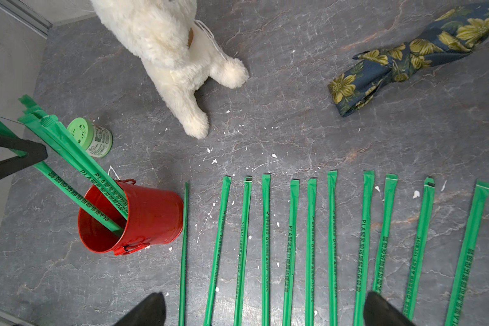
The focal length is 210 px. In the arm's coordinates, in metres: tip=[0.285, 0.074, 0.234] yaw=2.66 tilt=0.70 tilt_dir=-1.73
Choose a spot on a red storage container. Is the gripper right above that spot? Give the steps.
Red storage container: at (156, 217)
Going straight down, the gripper lands at: (308, 252)
Offset right in the picture ≈ -0.224 m
Offset up in the picture ≈ 0.047 m
Picture right, in the arm's axes = (cos(yaw), sin(yaw)) = (cos(2.66), sin(2.66)) = (-0.886, 0.463)
Picture up, in the arm's axes = (-sin(yaw), cos(yaw)) = (-0.463, -0.886)
Move = offset right × picture right + offset up × picture up = -0.224 × (-0.886, 0.463) + 0.047 × (-0.463, -0.886) = (0.177, -0.145) m
Goal = tip + move = (0.285, 0.074) + (0.177, -0.145) = (0.462, -0.071) m
Length of the move = √(0.177² + (-0.145)²) = 0.229 m
Lined up (within 0.02 m)? 0.229 ≥ 0.02, so no
